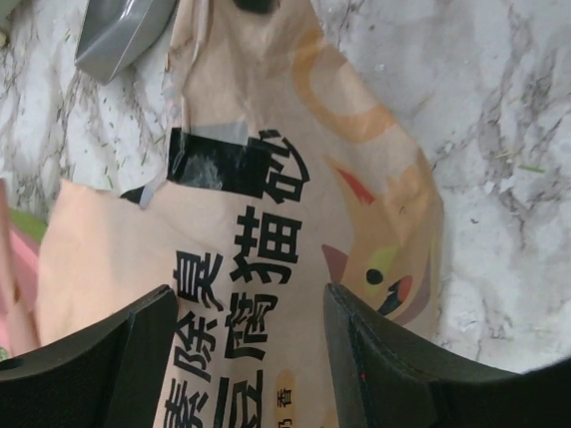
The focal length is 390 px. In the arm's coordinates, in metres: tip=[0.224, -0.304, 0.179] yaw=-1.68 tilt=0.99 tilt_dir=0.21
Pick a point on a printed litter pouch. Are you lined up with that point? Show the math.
Printed litter pouch: pixel (275, 181)
Where the gripper would land, going straight down: (249, 293)
Error right in the picture ≈ 0.010 m
Error up in the picture ≈ 0.042 m
Picture right, in the arm's axes = (cos(yaw), sin(yaw)) = (cos(-1.68), sin(-1.68)) = (-0.109, -0.994)
Picture up, in the arm's axes = (-sin(yaw), cos(yaw)) = (0.994, -0.109)
Move = error right · picture right + error up · picture up = 0.010 · (-0.109, -0.994) + 0.042 · (0.994, -0.109) = (0.041, -0.015) m
Target = tip + move = (0.224, -0.304) + (0.041, -0.015) = (0.265, -0.319) m
Distance to move = √(0.041² + (-0.015)²) = 0.044 m
Lined up (within 0.02 m)? 0.044 ≥ 0.02, so no
